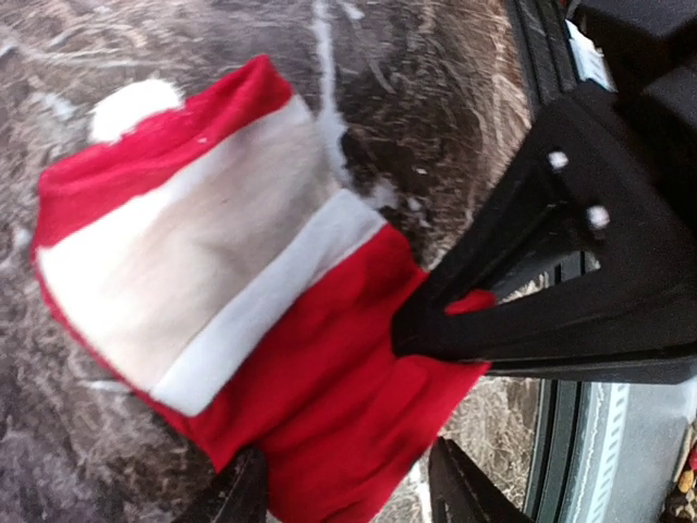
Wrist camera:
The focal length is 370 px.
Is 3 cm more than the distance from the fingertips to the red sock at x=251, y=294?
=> no
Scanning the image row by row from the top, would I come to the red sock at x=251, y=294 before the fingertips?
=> yes
